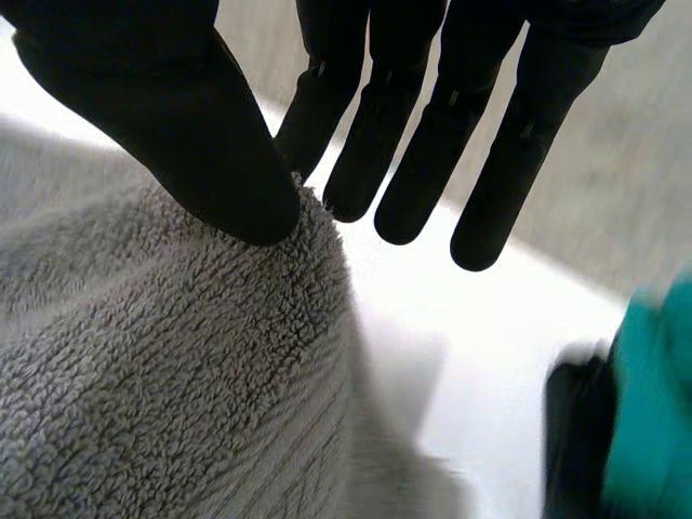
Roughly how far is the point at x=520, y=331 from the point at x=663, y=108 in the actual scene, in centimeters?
My estimate is 29 cm.
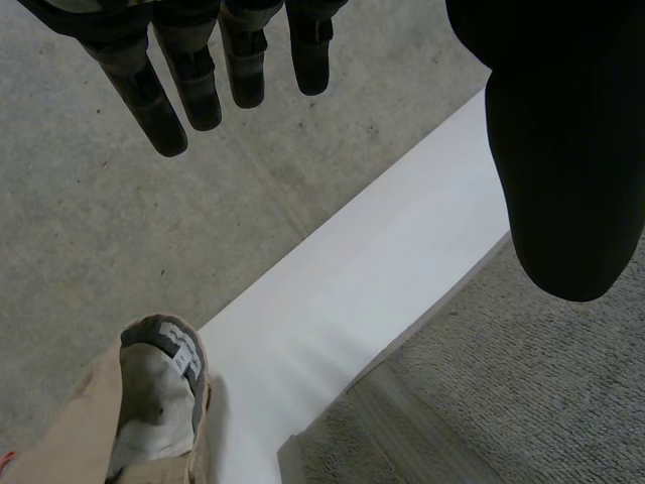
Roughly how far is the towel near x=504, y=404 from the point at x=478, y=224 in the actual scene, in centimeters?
My estimate is 21 cm.
